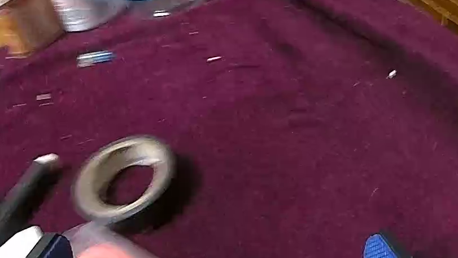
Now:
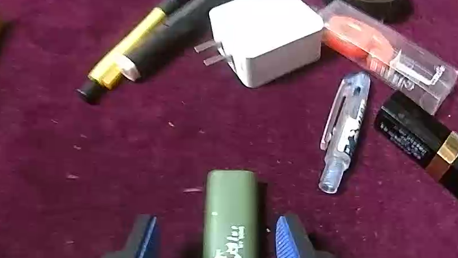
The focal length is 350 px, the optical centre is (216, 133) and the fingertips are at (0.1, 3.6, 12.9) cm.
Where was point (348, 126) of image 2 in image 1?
out of view
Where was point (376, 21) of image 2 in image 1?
[132, 241]
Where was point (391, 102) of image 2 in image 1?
out of view
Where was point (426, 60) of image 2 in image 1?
out of view
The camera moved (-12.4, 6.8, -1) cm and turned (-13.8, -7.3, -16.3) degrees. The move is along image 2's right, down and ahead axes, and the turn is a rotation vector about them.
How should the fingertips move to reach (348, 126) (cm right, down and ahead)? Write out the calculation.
Match in image 1: out of view, so can't triangulate
Depth by eye ≈ 15.0 cm
Right of the camera ≈ 5.9 cm
Down from the camera ≈ -0.3 cm
Offset = (right, down, depth) - fingertips = (5.9, -0.3, 15.0) - (0.1, 3.6, 12.9) = (5.8, -3.9, 2.1) cm
Is that point where the fingertips would close? no
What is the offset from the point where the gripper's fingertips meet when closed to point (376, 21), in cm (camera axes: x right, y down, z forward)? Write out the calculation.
Match in image 1: (132, 241)
Lens distortion: too large to triangulate
Depth by eye ≈ 18.0 cm
Right of the camera ≈ 9.3 cm
Down from the camera ≈ -6.5 cm
Offset = (right, down, depth) - fingertips = (9.3, -6.5, 18.0) - (0.1, 3.6, 12.9) = (9.2, -10.1, 5.1) cm
Is that point where the fingertips would close? no
